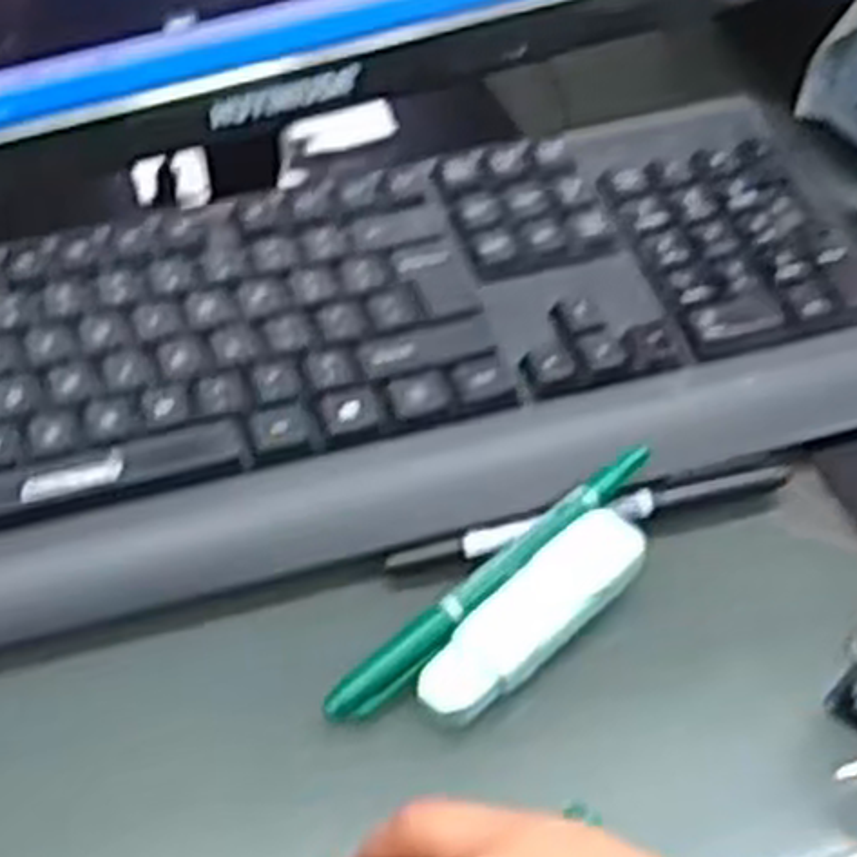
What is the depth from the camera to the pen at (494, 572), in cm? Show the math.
Edges: (329, 721), (650, 452)
Actual span across the view ~ 13.4 cm
Span in the image = sqrt((650 - 329)**2 + (721 - 452)**2) = 419 px
Focal length ~ 1410 px
Distance = focal length * actual span / span in the image = 1410 * 13.4 / 419 = 45.1 cm
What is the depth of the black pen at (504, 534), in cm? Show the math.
Edges: (383, 566), (791, 469)
Actual span across the view ~ 13.9 cm
Span in the image = sqrt((791 - 383)**2 + (566 - 469)**2) = 419 px
Distance = focal length * actual span / span in the image = 1410 * 13.9 / 419 = 46.8 cm
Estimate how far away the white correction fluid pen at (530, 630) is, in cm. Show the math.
Edges: (429, 712), (635, 523)
Actual span across the view ~ 8.8 cm
Span in the image = sqrt((635 - 429)**2 + (712 - 523)**2) = 280 px
Distance = focal length * actual span / span in the image = 1410 * 8.8 / 280 = 44.3 cm
